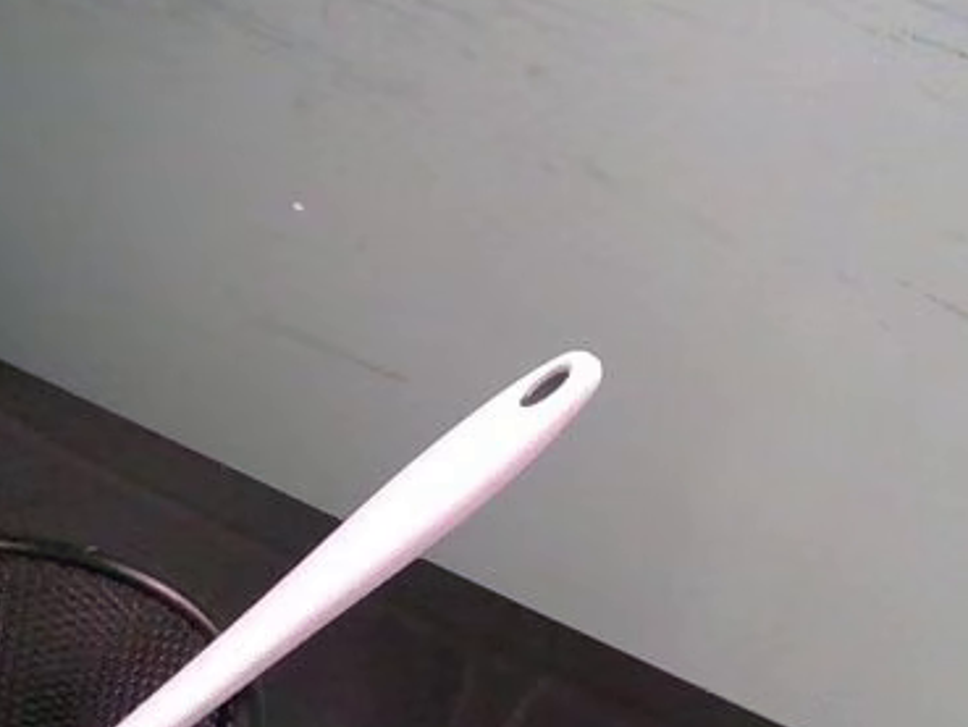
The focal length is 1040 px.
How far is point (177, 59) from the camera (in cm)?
72.3
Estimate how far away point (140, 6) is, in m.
0.718
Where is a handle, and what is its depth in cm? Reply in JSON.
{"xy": [449, 481], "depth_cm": 18.2}
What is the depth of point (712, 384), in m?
0.693
